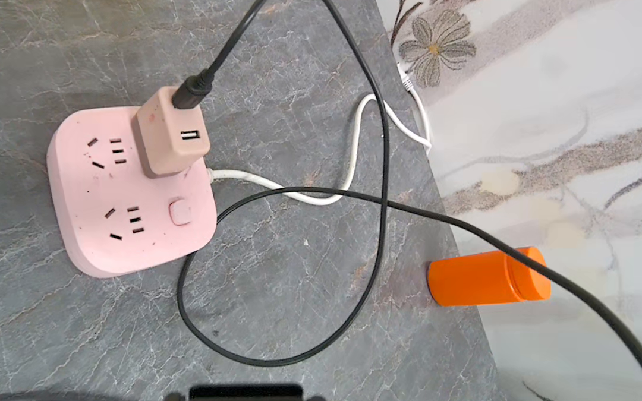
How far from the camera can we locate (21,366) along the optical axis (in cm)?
19.2

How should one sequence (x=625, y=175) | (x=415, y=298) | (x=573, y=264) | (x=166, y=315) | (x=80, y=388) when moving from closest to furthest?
(x=80, y=388) → (x=166, y=315) → (x=415, y=298) → (x=625, y=175) → (x=573, y=264)

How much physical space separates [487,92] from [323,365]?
45.2 cm

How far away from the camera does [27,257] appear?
0.669ft

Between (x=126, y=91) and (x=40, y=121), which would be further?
(x=126, y=91)

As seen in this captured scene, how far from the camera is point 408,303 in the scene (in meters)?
0.48

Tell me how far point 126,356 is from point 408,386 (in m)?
0.31

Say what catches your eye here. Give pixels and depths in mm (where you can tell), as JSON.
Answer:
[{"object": "black cable", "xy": [384, 184]}, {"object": "pink power strip", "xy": [131, 196], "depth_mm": 230}, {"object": "beige USB charger", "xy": [172, 135], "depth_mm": 212}]

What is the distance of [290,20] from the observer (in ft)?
1.47

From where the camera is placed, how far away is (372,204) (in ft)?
1.57

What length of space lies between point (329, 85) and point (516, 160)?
0.31 meters

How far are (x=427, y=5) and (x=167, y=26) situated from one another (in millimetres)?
469

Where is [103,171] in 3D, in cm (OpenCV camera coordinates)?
(-13.1, -1.6, 21.9)

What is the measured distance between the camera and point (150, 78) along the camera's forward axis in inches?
11.52

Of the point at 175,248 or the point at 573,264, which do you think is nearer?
the point at 175,248

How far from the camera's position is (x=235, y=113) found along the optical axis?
0.35 meters

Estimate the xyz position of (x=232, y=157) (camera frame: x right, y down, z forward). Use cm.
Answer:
(-7.9, -3.5, 33.8)

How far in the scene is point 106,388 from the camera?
223 mm
